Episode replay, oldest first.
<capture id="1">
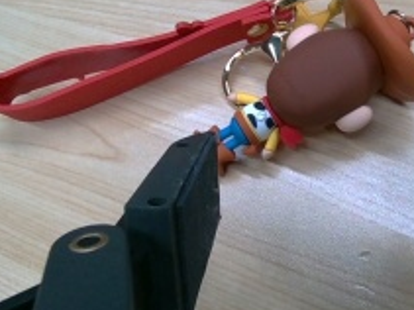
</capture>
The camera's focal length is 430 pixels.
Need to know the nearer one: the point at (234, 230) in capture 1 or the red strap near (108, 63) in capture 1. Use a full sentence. Between the point at (234, 230) in capture 1 and the red strap near (108, 63) in capture 1, the lens is nearest to the point at (234, 230) in capture 1.
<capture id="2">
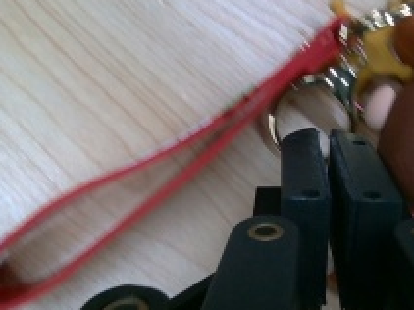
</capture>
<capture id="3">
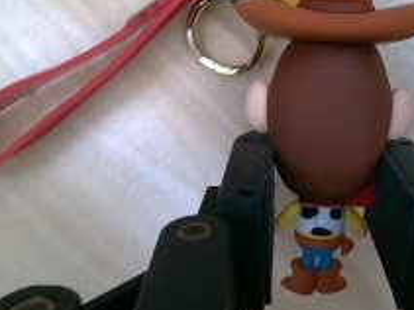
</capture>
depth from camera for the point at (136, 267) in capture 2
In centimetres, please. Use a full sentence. The distance between the lens and the point at (136, 267) in capture 2 is 11.2 centimetres.
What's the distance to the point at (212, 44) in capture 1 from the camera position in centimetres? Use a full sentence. The point at (212, 44) in capture 1 appears at a camera distance of 15.7 centimetres.
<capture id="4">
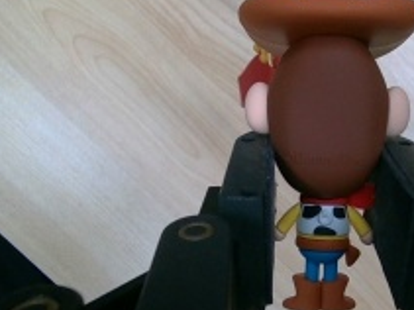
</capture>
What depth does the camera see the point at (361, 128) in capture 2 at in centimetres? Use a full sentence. The estimated depth of the point at (361, 128) in capture 2 from the camera is 9.2 centimetres.
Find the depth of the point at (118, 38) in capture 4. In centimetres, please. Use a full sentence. The z-distance from the camera to the point at (118, 38) in capture 4 is 32.6 centimetres.
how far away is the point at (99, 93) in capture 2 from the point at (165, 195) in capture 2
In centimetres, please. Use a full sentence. The 3D distance between the point at (165, 195) in capture 2 and the point at (99, 93) in capture 2 comes to 3.4 centimetres.
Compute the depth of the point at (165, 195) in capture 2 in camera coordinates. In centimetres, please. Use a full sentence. The scene depth at the point at (165, 195) in capture 2 is 11.2 centimetres.
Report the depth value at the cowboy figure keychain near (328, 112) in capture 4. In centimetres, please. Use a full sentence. The cowboy figure keychain near (328, 112) in capture 4 sits 8.6 centimetres from the camera.
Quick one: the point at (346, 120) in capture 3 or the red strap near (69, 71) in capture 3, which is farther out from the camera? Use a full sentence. Of the pair the red strap near (69, 71) in capture 3 and the point at (346, 120) in capture 3, the one farther out is the red strap near (69, 71) in capture 3.
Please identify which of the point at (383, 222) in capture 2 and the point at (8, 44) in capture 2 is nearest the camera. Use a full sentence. Looking at the point at (383, 222) in capture 2 and the point at (8, 44) in capture 2, what sits nearer the lens is the point at (383, 222) in capture 2.
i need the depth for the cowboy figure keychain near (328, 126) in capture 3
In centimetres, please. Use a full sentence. The cowboy figure keychain near (328, 126) in capture 3 has a depth from the camera of 8.5 centimetres.
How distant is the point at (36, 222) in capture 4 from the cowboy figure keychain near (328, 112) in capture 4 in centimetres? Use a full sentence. Going straight from the cowboy figure keychain near (328, 112) in capture 4 to the point at (36, 222) in capture 4 covers 29.0 centimetres.
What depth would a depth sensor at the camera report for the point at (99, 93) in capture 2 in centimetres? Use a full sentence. The estimated depth of the point at (99, 93) in capture 2 from the camera is 12.2 centimetres.
